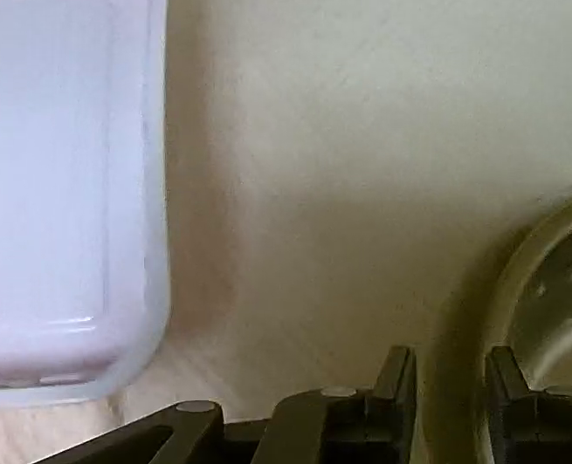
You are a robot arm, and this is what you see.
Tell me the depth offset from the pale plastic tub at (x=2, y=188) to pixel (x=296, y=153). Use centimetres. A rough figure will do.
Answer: 5
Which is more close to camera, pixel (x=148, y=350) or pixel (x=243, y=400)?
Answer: pixel (x=148, y=350)
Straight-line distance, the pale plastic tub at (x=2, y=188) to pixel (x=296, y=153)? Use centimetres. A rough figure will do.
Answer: 12
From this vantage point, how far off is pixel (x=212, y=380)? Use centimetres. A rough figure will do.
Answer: 22
